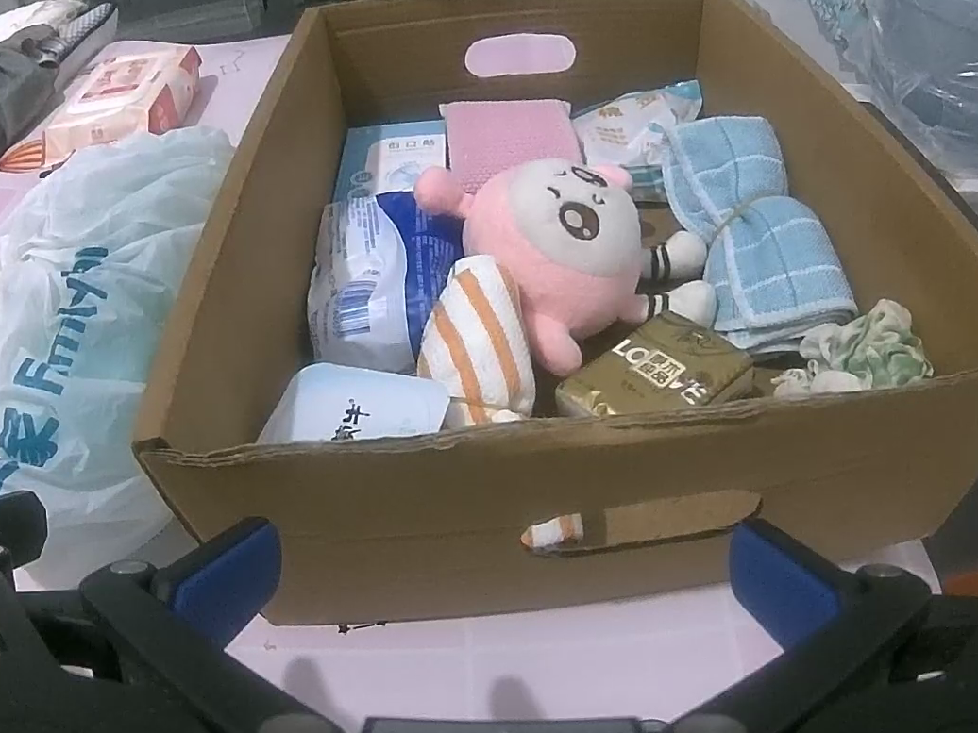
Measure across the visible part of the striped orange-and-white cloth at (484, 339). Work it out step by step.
Real span: about 4.3 cm
Edge pixels: (420, 349), (525, 333)
Apparent span = sqrt((525 - 420)^2 + (349 - 333)^2) = 106 px
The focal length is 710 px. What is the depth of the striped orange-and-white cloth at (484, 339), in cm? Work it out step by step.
Distance = focal length * real span / apparent span = 710 * 4.3 / 106 = 28.8 cm
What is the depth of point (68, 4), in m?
0.761
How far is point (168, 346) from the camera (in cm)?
20.4
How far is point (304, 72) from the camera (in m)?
0.379
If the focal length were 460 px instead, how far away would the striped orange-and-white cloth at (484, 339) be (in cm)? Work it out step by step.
Distance = focal length * real span / apparent span = 460 * 4.3 / 106 = 18.7 cm
